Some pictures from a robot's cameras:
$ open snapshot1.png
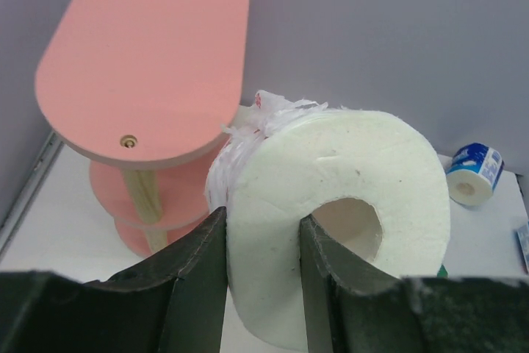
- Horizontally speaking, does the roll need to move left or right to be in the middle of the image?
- left
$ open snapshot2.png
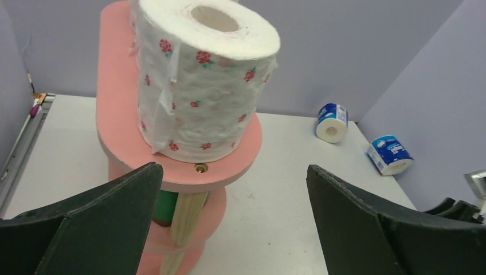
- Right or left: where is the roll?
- right
